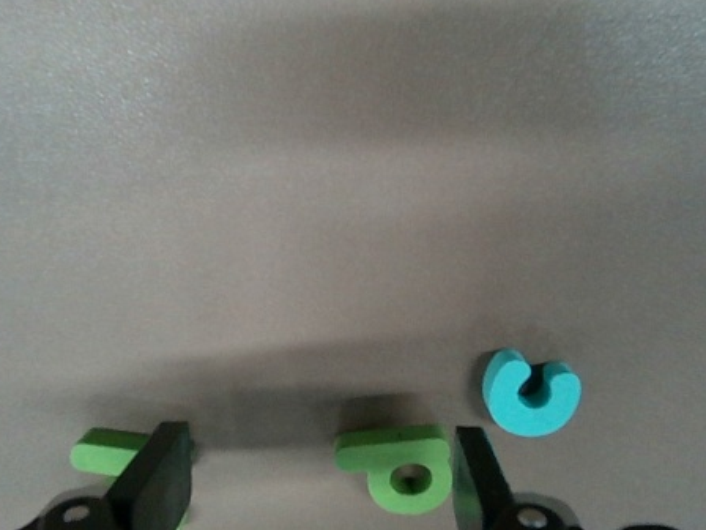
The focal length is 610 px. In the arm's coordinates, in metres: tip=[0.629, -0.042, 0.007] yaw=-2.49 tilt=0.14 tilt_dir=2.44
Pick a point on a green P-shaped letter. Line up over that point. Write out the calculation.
Green P-shaped letter: pixel (401, 466)
Going straight down, the gripper lands at: (322, 444)
Error right in the image ≈ 0.023 m
Error up in the image ≈ -0.008 m
Image right, in the arm's axes = (cos(yaw), sin(yaw)) = (cos(-2.49), sin(-2.49)) = (-0.795, -0.606)
Image up, in the arm's axes = (-sin(yaw), cos(yaw)) = (0.606, -0.795)
Move = error right × image right + error up × image up = 0.023 × (-0.795, -0.606) + (-0.008) × (0.606, -0.795) = (-0.023, -0.008) m
Goal = tip + move = (0.629, -0.042) + (-0.023, -0.008) = (0.606, -0.050) m
Length of the move = √((-0.023)² + (-0.008)²) = 0.024 m
Lined up already (within 0.02 m)? 0.024 ≥ 0.02, so no
